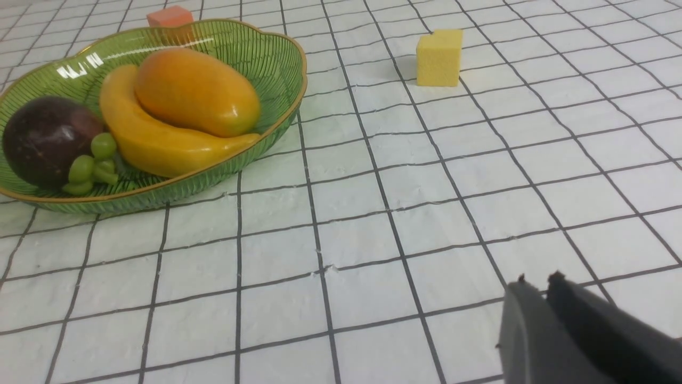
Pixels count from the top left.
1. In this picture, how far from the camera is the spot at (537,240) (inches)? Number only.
11.1
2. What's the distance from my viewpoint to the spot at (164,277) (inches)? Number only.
11.3
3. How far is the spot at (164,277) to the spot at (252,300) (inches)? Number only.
2.3
